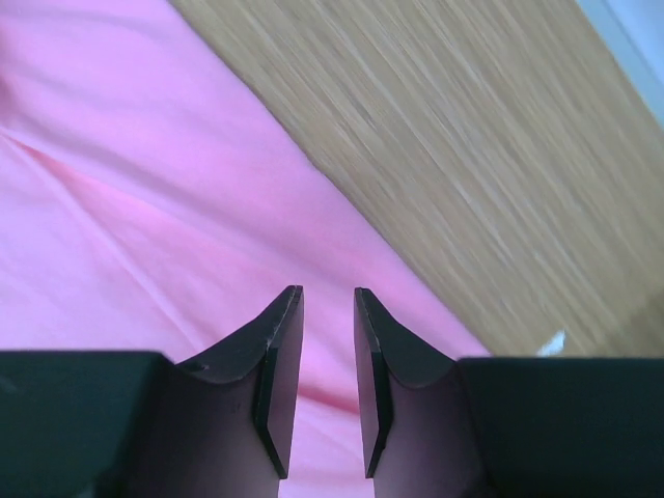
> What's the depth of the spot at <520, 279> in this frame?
about 30.7 cm
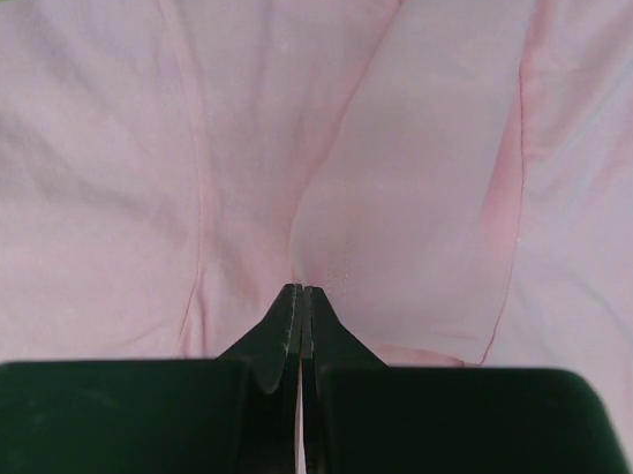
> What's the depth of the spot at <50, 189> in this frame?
about 21.3 cm
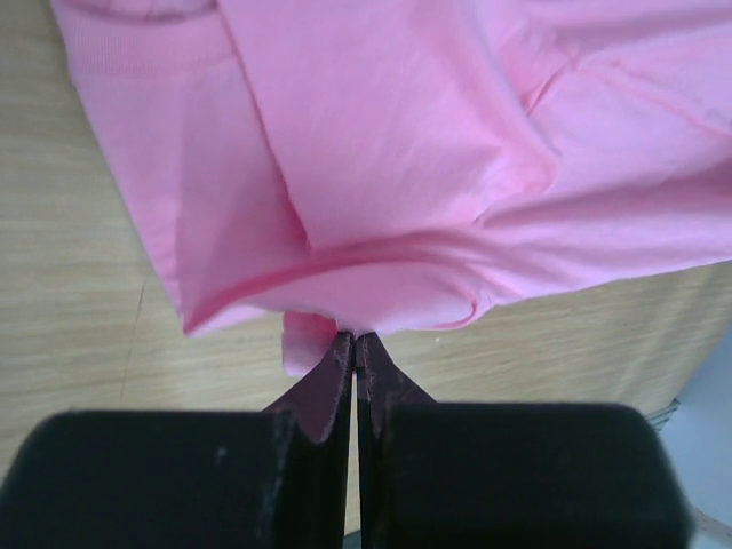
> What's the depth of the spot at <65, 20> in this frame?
about 15.6 cm
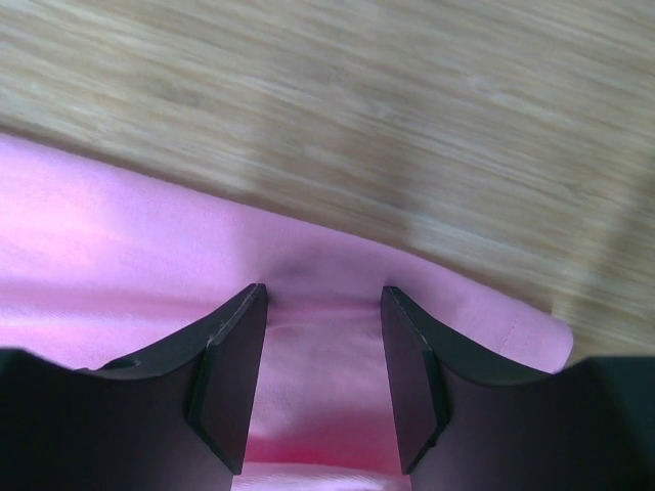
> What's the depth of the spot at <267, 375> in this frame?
about 16.2 cm
